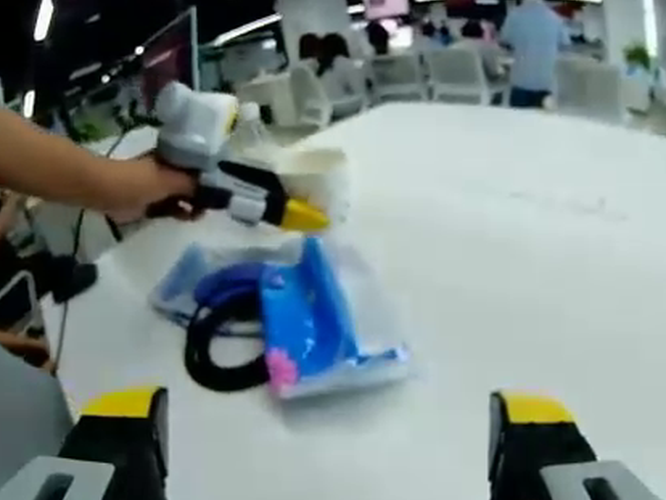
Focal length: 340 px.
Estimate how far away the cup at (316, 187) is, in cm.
32.3
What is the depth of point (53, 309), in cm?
41.7
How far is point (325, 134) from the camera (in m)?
0.889
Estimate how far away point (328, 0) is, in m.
4.233
